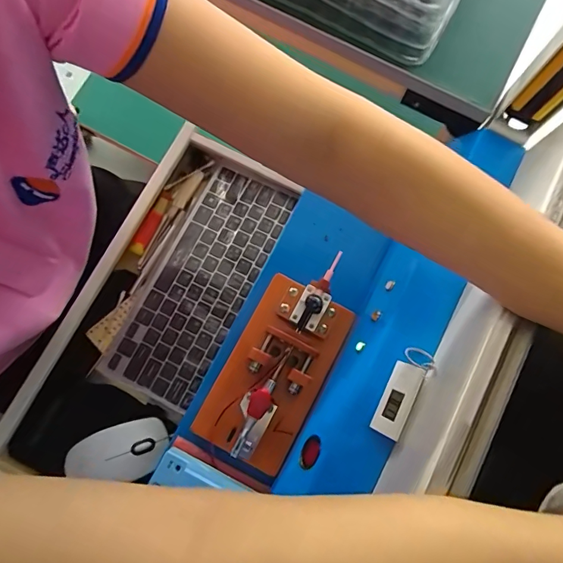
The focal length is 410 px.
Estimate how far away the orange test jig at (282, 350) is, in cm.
38.3
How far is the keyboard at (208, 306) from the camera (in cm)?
48.1
